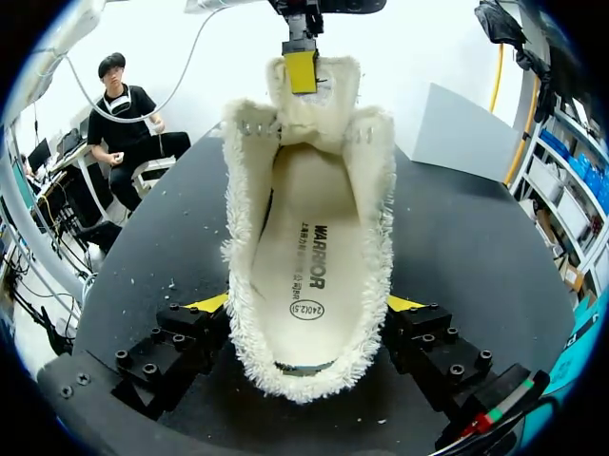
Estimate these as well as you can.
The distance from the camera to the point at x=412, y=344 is 2.3 inches.
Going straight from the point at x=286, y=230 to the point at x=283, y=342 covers 2.6 inches.
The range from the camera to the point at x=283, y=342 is 3.2 inches.
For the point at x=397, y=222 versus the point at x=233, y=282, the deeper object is the point at x=397, y=222.
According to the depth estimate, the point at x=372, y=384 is 3.3 inches from the camera.
